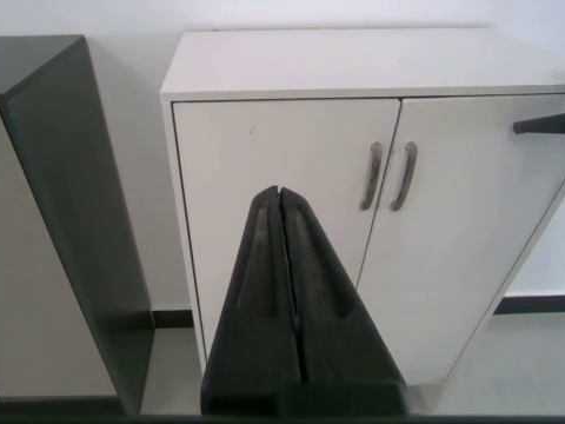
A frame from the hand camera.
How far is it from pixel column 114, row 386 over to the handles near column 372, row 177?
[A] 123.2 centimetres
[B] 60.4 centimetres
B
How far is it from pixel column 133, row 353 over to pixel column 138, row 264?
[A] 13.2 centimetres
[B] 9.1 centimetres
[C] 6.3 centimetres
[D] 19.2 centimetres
D
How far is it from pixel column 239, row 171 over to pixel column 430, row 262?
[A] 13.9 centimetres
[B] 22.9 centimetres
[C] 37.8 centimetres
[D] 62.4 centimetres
C
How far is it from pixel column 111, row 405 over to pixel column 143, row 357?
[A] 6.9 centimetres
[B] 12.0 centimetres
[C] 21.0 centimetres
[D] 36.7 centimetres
B
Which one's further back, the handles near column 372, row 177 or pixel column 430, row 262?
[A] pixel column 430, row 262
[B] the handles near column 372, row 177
A
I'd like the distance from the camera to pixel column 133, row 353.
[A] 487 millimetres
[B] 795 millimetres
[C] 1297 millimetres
B
